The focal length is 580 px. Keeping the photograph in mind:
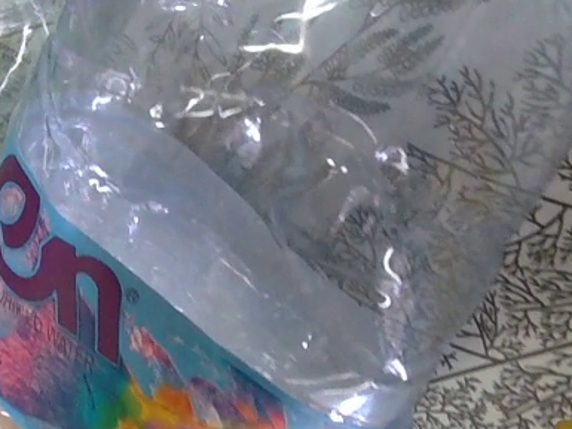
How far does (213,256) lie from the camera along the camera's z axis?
8.2cm

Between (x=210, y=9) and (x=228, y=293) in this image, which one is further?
(x=210, y=9)

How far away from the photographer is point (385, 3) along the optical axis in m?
0.109

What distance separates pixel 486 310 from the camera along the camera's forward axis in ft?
0.363

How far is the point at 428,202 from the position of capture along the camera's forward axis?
0.112m

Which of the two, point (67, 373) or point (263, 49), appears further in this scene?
point (263, 49)

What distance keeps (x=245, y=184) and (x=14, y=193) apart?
0.169 ft

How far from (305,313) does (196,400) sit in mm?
23

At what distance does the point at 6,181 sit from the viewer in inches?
3.94

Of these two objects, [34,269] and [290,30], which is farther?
[290,30]

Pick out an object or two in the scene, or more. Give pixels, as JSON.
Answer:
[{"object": "clear bottle", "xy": [262, 175]}]

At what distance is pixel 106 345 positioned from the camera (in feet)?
0.306

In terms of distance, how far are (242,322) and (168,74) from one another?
77 millimetres

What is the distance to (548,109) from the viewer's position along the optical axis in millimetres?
99

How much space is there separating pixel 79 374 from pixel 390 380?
0.177 feet

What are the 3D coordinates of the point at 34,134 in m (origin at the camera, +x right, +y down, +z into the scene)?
(-0.042, -0.014, 0.096)

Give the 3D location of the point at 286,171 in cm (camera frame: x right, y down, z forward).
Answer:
(0.0, -0.9, 12.7)

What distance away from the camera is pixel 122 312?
0.291ft
